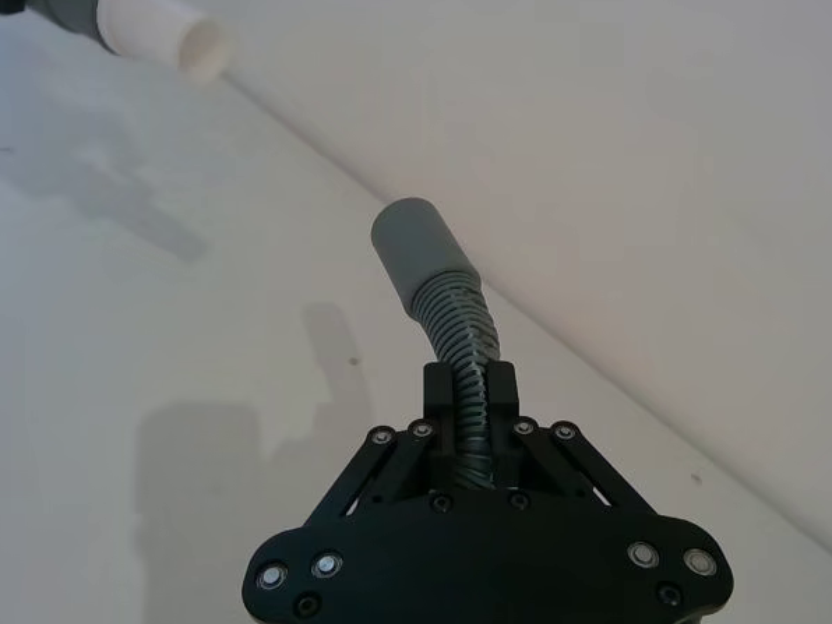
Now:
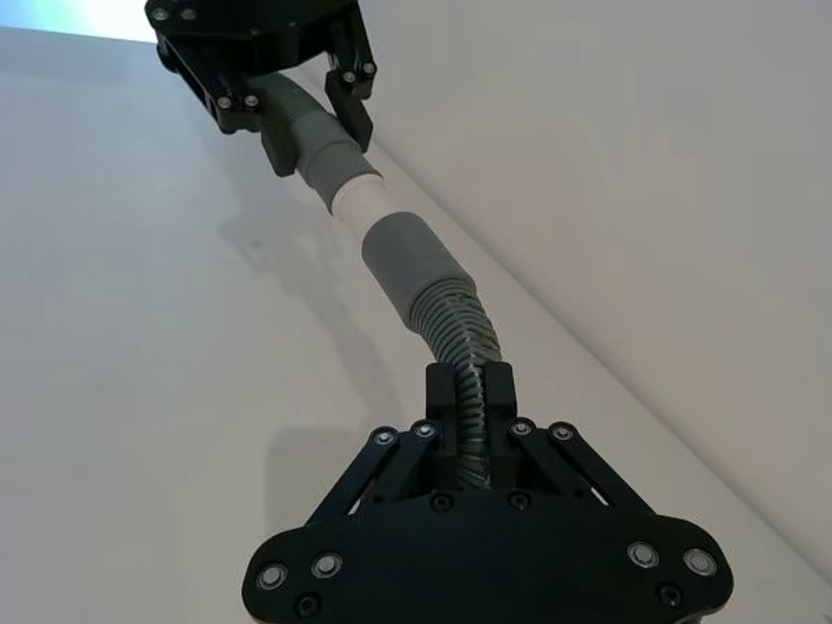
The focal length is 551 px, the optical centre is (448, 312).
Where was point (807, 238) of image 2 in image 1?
[655, 85]
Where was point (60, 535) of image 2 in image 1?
out of view
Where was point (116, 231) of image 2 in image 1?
out of view
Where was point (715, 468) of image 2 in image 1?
[579, 349]
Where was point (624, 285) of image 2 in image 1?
[474, 165]
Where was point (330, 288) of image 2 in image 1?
[116, 187]
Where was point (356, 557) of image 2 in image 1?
on the gripper
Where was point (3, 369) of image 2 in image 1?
out of view
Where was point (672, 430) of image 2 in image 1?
[535, 317]
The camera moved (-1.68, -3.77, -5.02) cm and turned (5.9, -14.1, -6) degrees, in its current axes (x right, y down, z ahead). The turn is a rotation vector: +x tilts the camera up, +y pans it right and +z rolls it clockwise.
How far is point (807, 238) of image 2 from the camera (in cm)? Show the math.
In image 1: (655, 85)
Lens distortion: small
With the camera's turn undone = (655, 85) rotated by (-5.9, 14.1, 6) degrees = (841, 155)
Parallax in y = 155 - 238 = -83 px
Pixels from centre = 155 - 312 = -157 px
Depth = (focal length * move down - pixels from centre * move ahead) / parallax = (551 * (-3.77) - (-157) * (-5.02)) / (-83) = (-2077.27 - 788.14) / (-83) = -2865.41 / (-83) = 34.5 cm
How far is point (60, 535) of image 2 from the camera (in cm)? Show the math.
In image 1: out of view, so can't triangulate
Depth: about 25.6 cm
